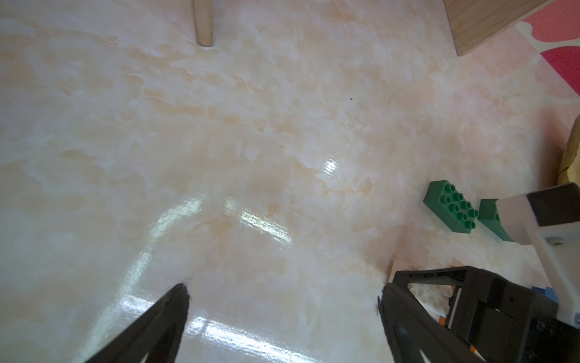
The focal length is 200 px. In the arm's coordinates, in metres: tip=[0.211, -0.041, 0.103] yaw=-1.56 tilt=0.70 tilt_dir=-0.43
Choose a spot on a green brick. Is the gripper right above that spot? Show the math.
Green brick: at (444, 199)
Spot straight below the gripper: (252, 253)
Error right in the picture ≈ 0.224 m
Error up in the picture ≈ 0.047 m
Picture right, in the arm's axes = (cos(yaw), sin(yaw)) = (cos(-1.56), sin(-1.56)) = (0.011, -1.000)
Picture up, in the arm's axes = (-sin(yaw), cos(yaw)) = (1.000, 0.011)
Move = error right × picture right + error up × picture up = 0.224 × (0.011, -1.000) + 0.047 × (1.000, 0.011) = (0.049, -0.223) m
Target = tip + move = (0.211, -0.041) + (0.049, -0.223) = (0.260, -0.264) m
Length of the move = √(0.049² + (-0.223)²) = 0.228 m
Lined up (within 0.02 m)? 0.228 ≥ 0.02, so no
